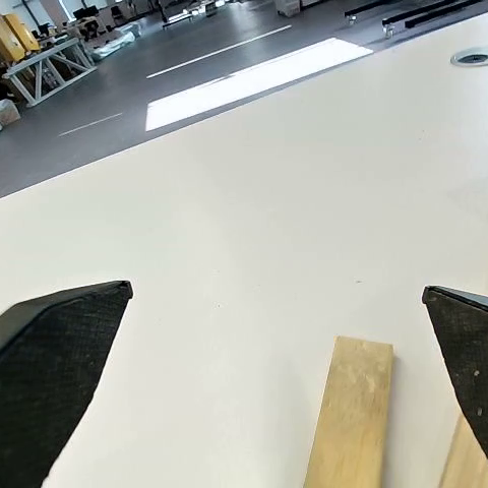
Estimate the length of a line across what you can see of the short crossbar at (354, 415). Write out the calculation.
True span ~ 2.6 cm
Edge pixels: (319, 411), (387, 420)
Apparent span = sqrt((387 - 319)**2 + (420 - 411)**2) = 69 px
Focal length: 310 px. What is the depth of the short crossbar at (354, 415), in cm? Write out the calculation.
Depth = focal length * true span / apparent span = 310 * 2.6 / 69 = 11.7 cm
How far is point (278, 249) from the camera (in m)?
0.209
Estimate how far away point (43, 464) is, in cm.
6.3
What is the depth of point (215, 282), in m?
0.204
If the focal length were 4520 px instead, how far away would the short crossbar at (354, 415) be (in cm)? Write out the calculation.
Depth = focal length * true span / apparent span = 4520 * 2.6 / 69 = 170.3 cm
